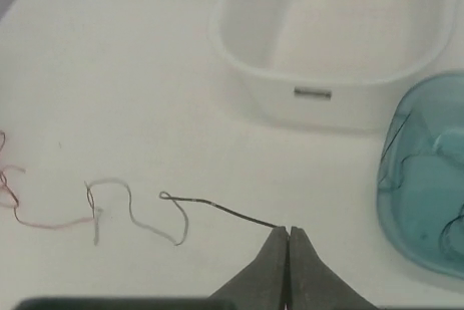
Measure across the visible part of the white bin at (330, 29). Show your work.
Actual size ≈ 27.6 cm
Edge pixels: (211, 37), (449, 37)
Apparent size = 449 − 211 = 238 px
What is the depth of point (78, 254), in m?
0.545
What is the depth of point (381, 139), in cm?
54.7
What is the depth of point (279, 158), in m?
0.560
